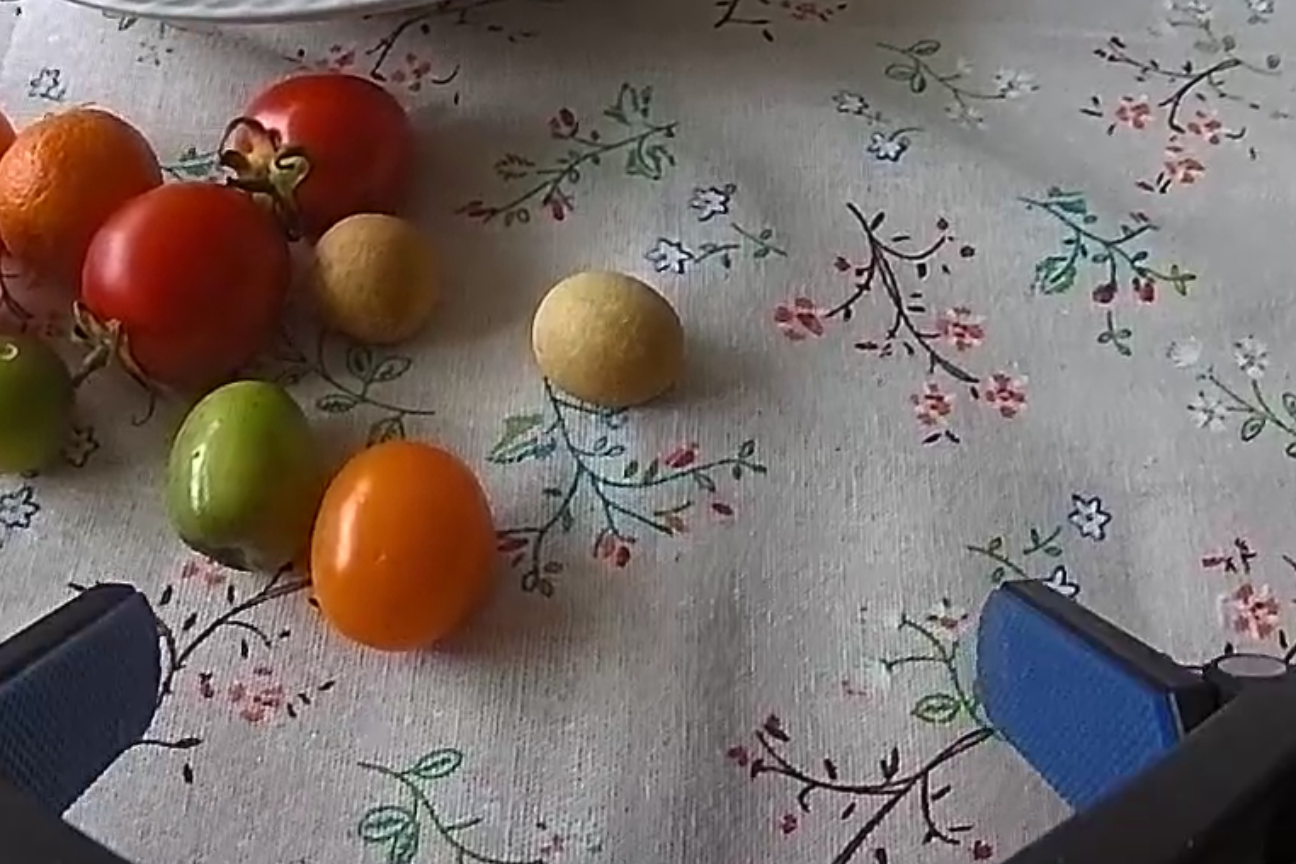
To set a sponge in the same half of the image as the part of the cloth located at [1206, 206], should the robot put it in the left or right half?
Answer: right
To shove the orange tomato located at [403, 528] toward the middle of the image, which side of it do you press on, left or right?
Answer: left
